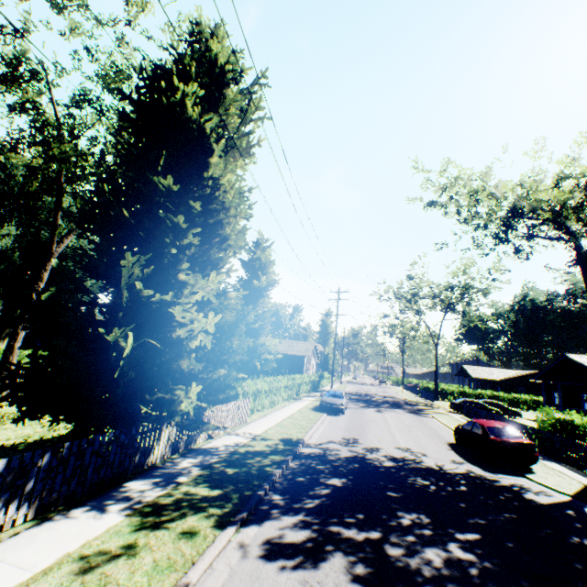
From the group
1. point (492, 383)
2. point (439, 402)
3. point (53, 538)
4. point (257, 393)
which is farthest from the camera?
point (492, 383)

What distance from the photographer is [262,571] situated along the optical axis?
492 centimetres

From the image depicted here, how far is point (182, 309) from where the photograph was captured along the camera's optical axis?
8.16 meters

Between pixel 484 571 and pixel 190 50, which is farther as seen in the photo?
pixel 190 50

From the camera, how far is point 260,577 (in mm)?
4793

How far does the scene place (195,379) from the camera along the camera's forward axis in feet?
28.6

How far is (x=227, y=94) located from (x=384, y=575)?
14.1 metres

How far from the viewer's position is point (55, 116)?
16.1m

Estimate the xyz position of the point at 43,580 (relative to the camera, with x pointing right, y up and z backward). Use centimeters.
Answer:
(-351, -403, -412)

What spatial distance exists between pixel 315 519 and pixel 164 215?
8586 millimetres

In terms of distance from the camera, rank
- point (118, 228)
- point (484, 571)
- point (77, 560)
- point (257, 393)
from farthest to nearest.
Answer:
1. point (257, 393)
2. point (118, 228)
3. point (484, 571)
4. point (77, 560)

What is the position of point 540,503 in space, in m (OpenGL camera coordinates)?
(7.67, -6.53, -9.10)

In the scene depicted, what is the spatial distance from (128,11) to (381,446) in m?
22.3

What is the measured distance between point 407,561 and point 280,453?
238 inches

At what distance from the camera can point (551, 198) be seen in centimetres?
1950

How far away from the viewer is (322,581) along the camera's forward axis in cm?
486

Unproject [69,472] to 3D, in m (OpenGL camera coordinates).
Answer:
(-4.74, -3.79, -6.20)

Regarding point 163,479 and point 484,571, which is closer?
point 484,571

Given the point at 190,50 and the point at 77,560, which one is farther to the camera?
the point at 190,50

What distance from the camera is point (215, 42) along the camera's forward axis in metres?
9.94

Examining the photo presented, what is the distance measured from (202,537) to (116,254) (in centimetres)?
744

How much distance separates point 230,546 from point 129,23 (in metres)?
19.2

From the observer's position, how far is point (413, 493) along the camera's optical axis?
8820 millimetres
